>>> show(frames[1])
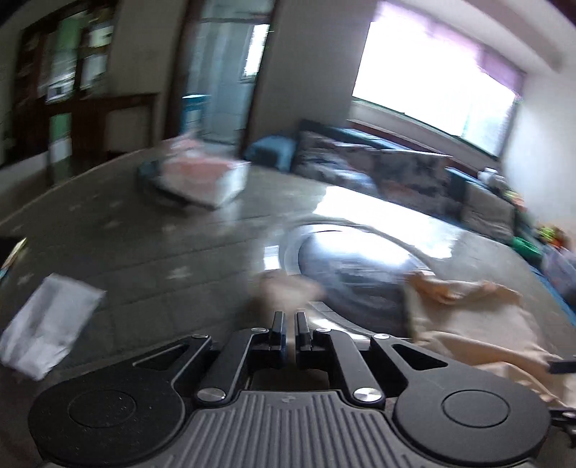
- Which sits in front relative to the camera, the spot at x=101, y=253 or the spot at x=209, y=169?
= spot at x=101, y=253
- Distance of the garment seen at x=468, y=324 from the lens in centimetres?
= 29.1
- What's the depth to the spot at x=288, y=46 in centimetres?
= 160.6
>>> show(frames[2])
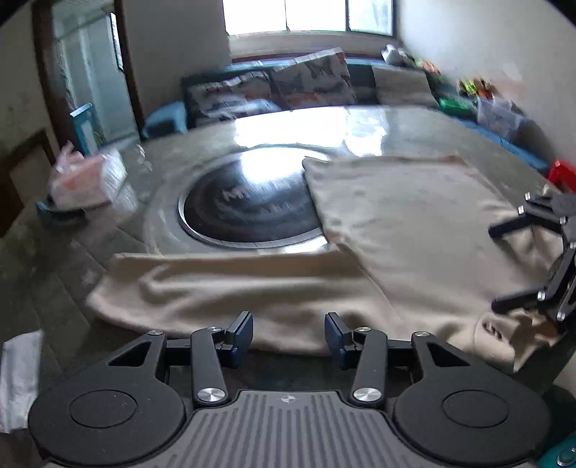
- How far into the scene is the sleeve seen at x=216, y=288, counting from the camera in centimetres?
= 20.6
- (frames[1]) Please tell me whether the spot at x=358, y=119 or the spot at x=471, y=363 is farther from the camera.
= spot at x=358, y=119
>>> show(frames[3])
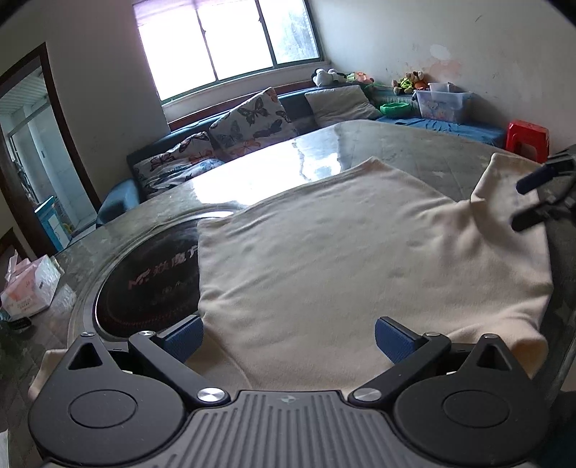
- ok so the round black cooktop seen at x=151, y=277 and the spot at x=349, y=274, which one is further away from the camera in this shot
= round black cooktop seen at x=151, y=277
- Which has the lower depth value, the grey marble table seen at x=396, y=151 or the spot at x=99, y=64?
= grey marble table seen at x=396, y=151
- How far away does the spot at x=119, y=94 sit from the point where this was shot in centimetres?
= 143.7
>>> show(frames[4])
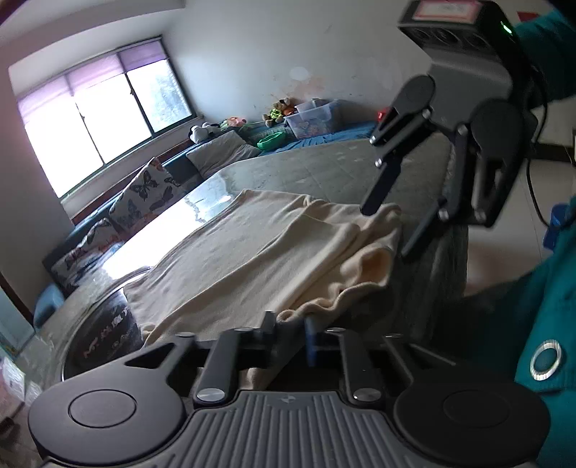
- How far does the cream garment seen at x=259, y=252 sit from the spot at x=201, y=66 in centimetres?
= 311.2
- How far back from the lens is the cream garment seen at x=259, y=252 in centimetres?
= 27.1
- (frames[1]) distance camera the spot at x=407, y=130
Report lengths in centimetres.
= 235.0
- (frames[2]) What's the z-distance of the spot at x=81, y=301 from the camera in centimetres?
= 21.0
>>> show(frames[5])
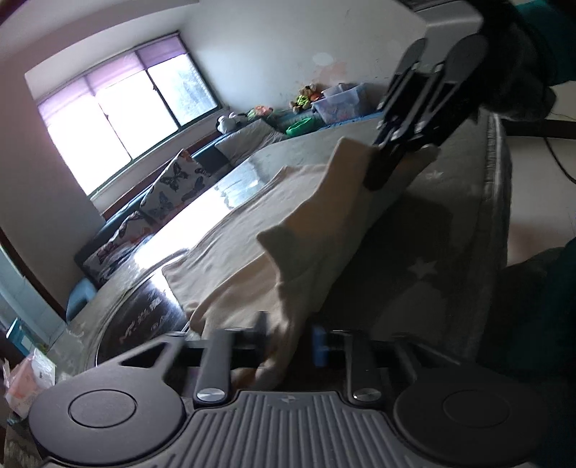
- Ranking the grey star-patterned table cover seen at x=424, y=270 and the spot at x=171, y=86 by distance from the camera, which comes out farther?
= spot at x=171, y=86
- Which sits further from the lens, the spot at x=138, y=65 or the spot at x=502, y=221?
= spot at x=138, y=65
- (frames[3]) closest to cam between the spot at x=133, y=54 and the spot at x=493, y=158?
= spot at x=493, y=158
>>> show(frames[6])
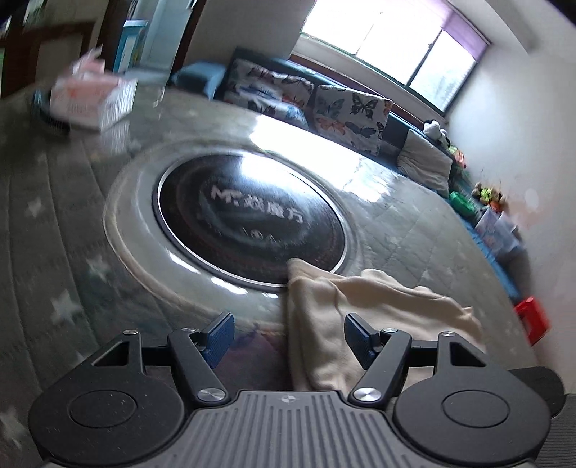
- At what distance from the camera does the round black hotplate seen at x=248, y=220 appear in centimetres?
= 28.1
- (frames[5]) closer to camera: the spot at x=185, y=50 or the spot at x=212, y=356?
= spot at x=212, y=356
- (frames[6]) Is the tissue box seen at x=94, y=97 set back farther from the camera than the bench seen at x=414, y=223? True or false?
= False.
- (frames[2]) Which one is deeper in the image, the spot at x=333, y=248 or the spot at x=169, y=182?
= spot at x=169, y=182
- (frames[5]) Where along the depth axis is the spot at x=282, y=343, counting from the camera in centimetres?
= 13.2
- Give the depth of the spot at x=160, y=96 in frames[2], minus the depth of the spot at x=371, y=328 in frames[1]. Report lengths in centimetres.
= 131.9
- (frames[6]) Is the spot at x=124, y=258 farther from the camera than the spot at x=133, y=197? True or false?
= False.
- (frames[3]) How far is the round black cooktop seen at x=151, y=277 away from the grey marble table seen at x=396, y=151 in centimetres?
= 43.5
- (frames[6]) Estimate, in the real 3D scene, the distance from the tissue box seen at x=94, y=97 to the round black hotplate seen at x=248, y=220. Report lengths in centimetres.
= 28.2
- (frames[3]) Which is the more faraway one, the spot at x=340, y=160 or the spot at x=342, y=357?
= spot at x=340, y=160
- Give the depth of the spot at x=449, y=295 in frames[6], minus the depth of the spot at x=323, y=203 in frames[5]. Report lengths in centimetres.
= 17.6
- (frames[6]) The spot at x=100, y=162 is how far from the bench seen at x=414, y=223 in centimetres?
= 50.8
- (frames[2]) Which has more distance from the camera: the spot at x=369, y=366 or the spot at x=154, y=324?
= spot at x=154, y=324
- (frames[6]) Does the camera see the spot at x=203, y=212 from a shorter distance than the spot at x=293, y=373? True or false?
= False.
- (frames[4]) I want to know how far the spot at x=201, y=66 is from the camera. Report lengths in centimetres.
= 236.0
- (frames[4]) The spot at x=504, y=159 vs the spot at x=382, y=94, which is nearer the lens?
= spot at x=504, y=159
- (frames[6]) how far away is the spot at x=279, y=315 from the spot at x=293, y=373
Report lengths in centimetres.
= 5.3
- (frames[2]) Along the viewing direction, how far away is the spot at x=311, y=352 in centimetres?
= 16.4
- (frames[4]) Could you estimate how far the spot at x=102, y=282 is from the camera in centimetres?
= 44.8
